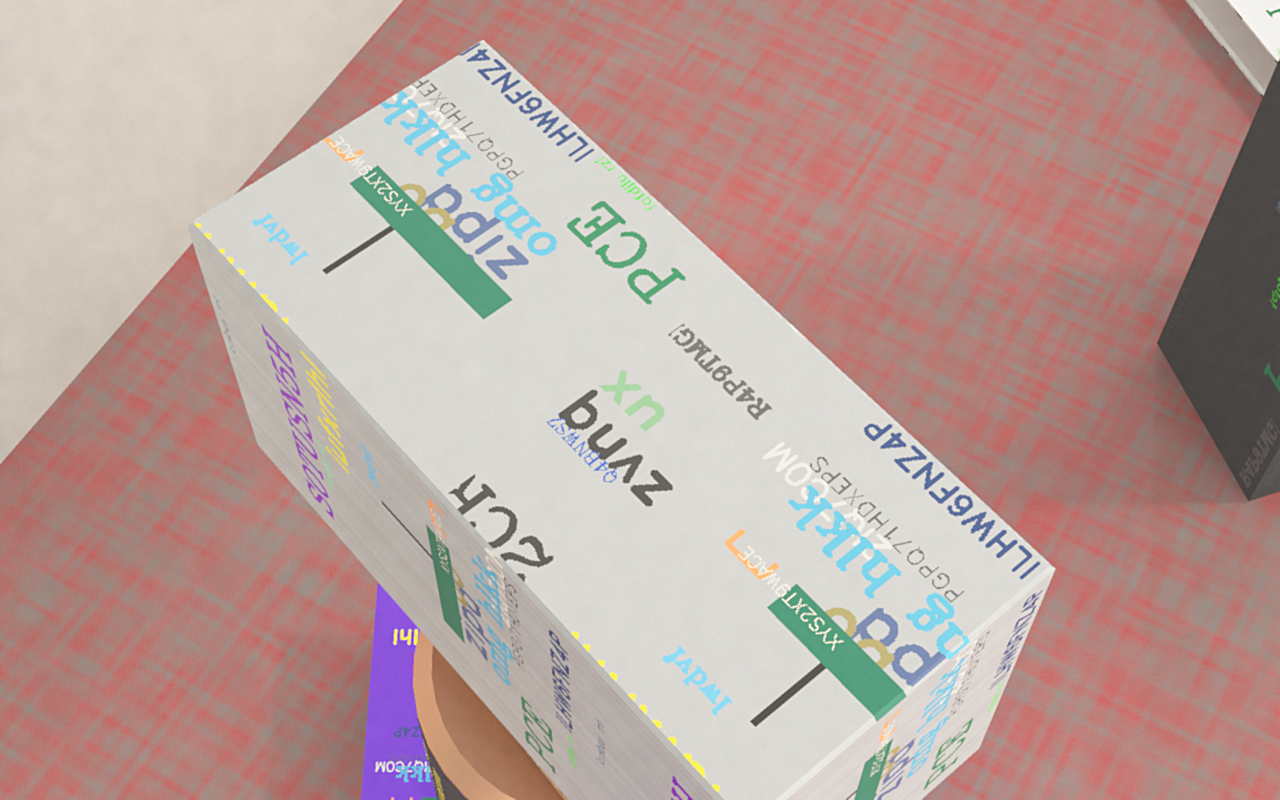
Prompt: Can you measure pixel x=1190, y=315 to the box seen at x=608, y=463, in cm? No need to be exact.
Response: 41

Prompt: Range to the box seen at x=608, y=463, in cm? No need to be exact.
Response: 29

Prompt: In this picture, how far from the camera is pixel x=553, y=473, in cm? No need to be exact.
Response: 29

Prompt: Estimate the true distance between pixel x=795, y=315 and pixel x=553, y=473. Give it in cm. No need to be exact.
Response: 40

